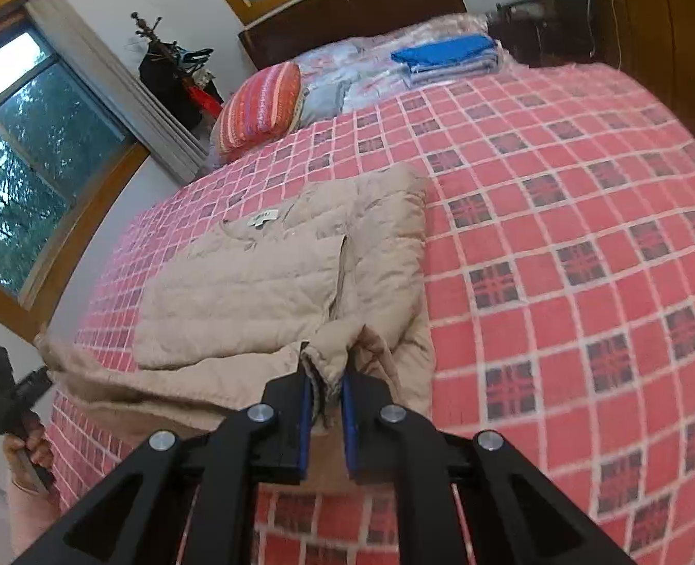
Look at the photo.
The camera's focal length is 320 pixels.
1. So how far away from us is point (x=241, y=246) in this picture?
Estimated at 461 millimeters.
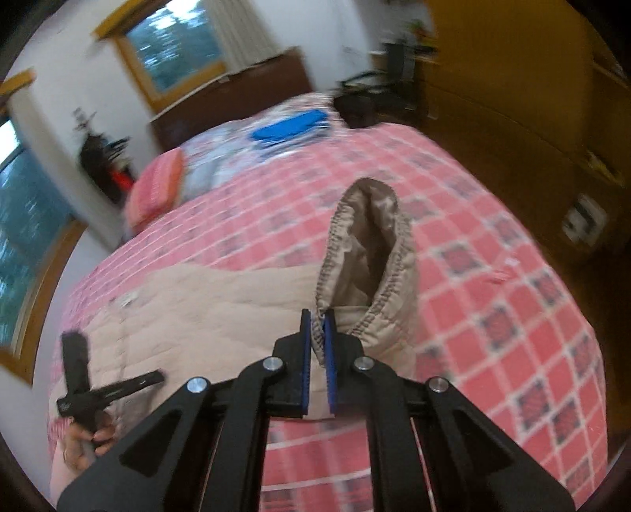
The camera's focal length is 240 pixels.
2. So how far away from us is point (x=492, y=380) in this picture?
Estimated at 175 millimeters.
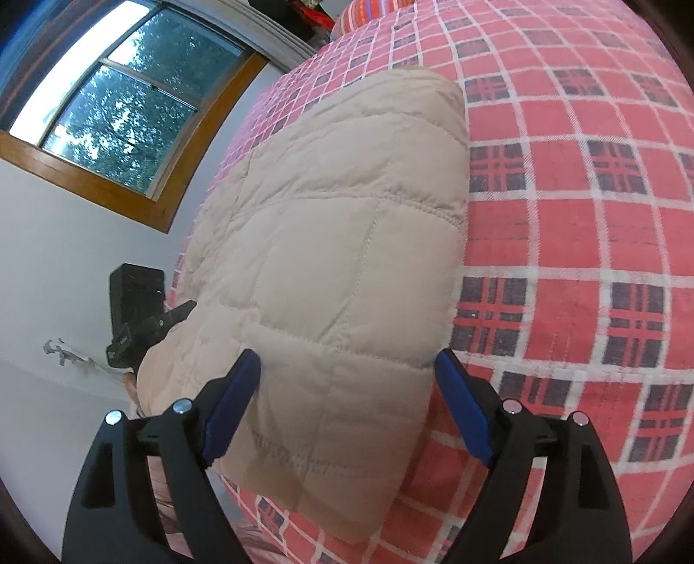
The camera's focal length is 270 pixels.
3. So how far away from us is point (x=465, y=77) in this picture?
Estimated at 176 millimeters.
